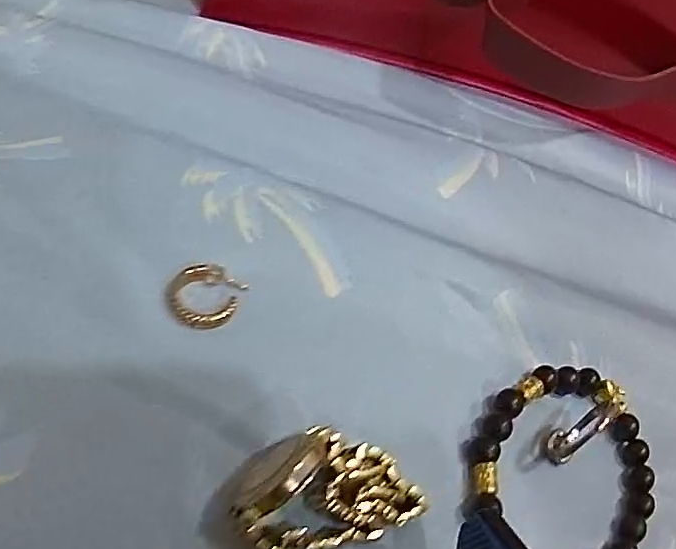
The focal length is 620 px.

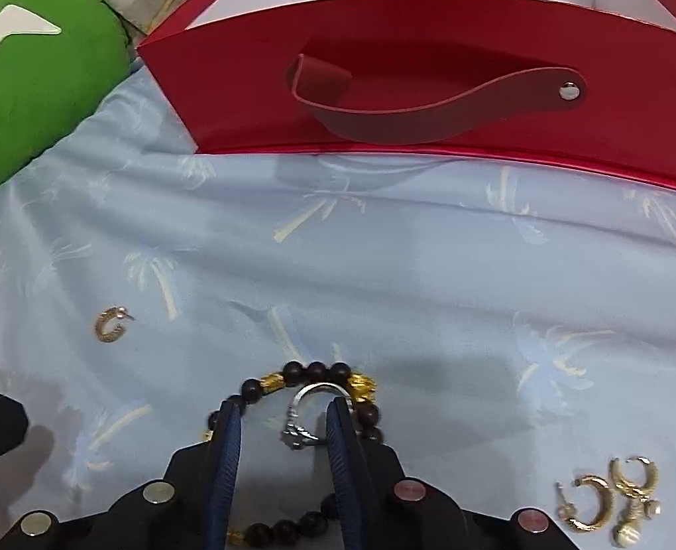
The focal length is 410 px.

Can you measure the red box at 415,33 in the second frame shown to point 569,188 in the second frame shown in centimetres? about 10.3 centimeters
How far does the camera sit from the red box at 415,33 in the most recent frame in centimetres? about 16.0 centimeters
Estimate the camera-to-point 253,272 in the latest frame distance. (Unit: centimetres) about 17.2 centimeters
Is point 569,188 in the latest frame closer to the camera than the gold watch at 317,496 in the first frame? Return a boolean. false
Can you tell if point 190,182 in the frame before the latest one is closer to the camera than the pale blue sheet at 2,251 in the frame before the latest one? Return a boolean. false
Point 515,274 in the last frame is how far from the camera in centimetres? about 15.0 centimeters
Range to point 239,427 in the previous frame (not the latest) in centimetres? about 13.7 centimeters
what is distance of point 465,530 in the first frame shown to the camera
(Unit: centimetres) about 11.1 centimeters
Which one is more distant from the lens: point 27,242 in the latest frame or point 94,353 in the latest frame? point 27,242 in the latest frame
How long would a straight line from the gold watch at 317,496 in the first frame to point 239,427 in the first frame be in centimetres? about 2.6 centimeters
